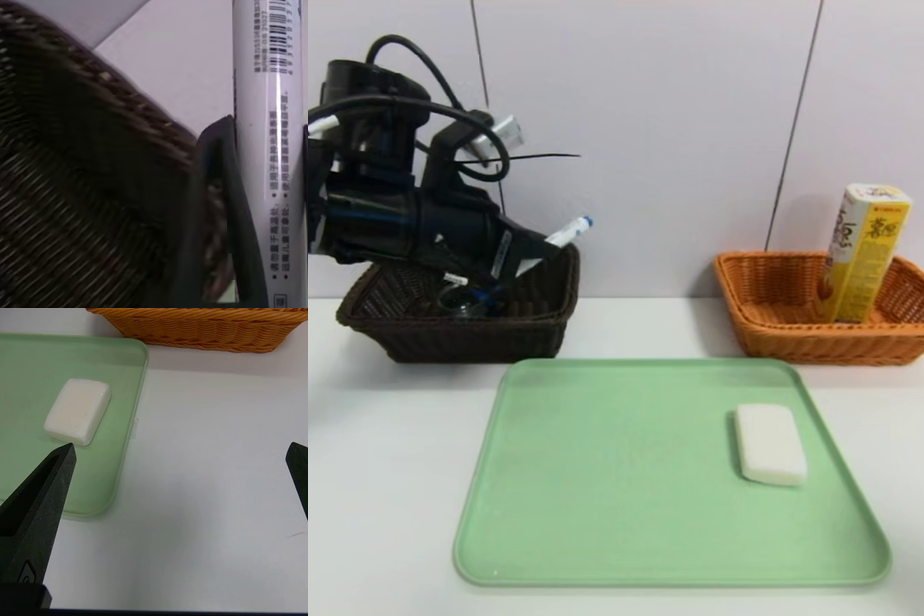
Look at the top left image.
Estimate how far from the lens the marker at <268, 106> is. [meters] ~0.110 meters
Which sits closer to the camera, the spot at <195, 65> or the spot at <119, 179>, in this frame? The spot at <119, 179>
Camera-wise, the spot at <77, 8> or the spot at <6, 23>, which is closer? The spot at <6, 23>
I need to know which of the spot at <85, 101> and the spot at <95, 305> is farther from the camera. The spot at <95, 305>
